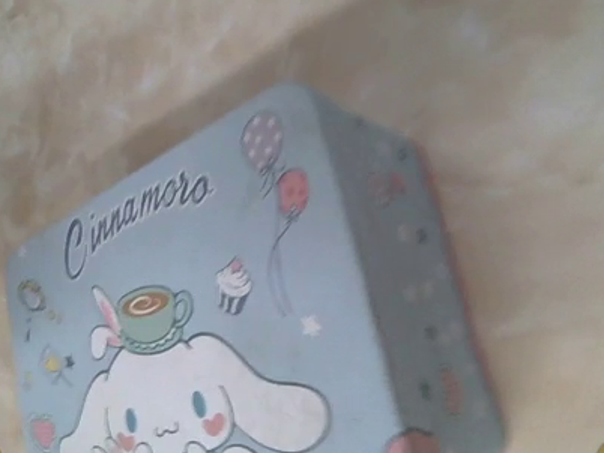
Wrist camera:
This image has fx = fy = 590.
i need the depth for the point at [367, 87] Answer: Somewhere near 24.3 centimeters.
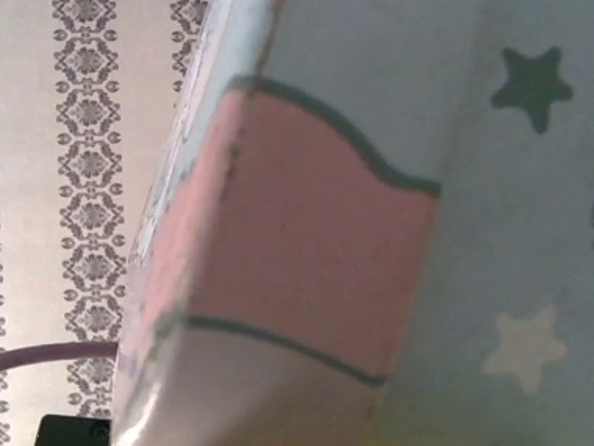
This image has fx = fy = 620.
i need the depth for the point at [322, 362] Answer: Somewhere near 5.4 centimeters.
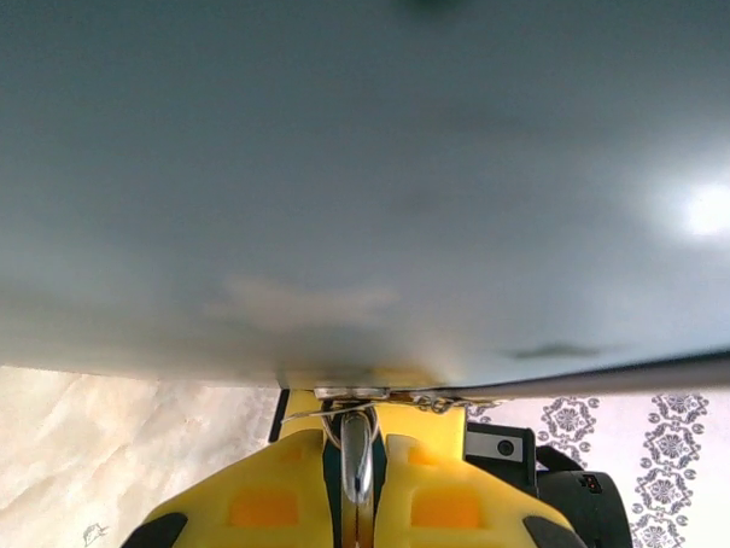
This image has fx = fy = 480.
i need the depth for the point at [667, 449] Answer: Somewhere near 62.8 centimeters.
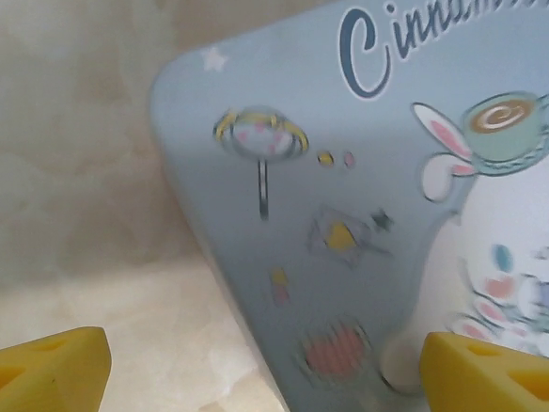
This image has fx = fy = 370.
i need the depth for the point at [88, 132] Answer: Somewhere near 14.6 centimeters.
